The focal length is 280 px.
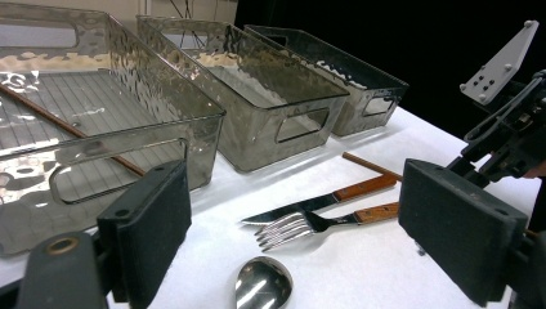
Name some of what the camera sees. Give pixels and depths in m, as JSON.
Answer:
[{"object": "spoon", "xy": [262, 283], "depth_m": 0.194}, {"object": "fork", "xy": [290, 227], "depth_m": 0.232}, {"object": "knife", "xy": [303, 206], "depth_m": 0.263}]

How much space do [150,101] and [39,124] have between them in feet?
0.34

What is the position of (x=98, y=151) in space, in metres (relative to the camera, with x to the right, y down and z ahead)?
(-0.102, -0.002, 0.162)

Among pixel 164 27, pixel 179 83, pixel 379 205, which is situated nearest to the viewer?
pixel 179 83

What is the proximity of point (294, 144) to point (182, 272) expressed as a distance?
0.18m

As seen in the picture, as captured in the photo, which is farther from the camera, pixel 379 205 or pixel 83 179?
pixel 379 205

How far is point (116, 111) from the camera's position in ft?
1.02

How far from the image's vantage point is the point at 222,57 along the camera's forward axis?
0.50 m

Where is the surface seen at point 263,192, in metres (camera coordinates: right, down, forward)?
(-0.009, 0.036, 0.271)

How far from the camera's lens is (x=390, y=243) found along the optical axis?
0.26 meters

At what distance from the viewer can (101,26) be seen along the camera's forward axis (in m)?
0.35

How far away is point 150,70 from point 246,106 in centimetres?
12.7

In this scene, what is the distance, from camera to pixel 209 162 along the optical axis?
0.789 ft

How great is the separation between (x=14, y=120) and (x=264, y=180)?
240 mm

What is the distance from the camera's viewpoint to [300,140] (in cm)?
32.2

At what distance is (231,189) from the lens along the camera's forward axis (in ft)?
0.86

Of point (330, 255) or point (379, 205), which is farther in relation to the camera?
point (379, 205)

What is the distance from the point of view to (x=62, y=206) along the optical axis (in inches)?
6.58
